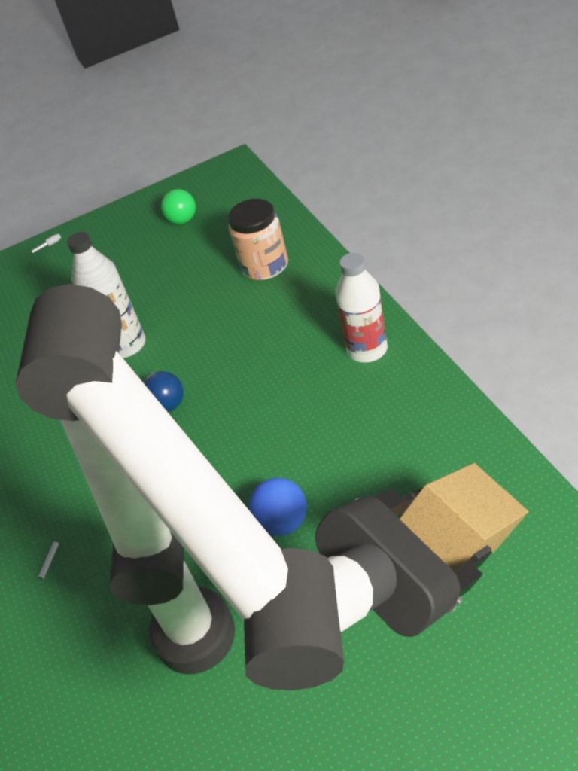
- How far off is the surface at (208, 605) from whoever took this picture?
(A) 17.8 inches (B) 37.1 inches (C) 77.4 inches
- B
- Note to self: check how much farther the surface at (112, 256) is from the camera than the bottle at (360, 310).
(A) 13.3 inches (B) 4.8 inches (C) 8.0 inches
- A
- Now find how far the ball at (178, 206) is from the bottle at (360, 310).
(A) 9.8 inches (B) 34.1 inches (C) 18.3 inches
- C
- Kindly provide the distance between the surface at (21, 80) and the surface at (245, 733).
(A) 87.7 inches (B) 124.4 inches
- B
- I need the actual distance from the surface at (208, 605) to the surface at (112, 256), not the on-screen one.
(A) 54.2 inches (B) 28.1 inches (C) 14.6 inches (D) 7.6 inches
- B
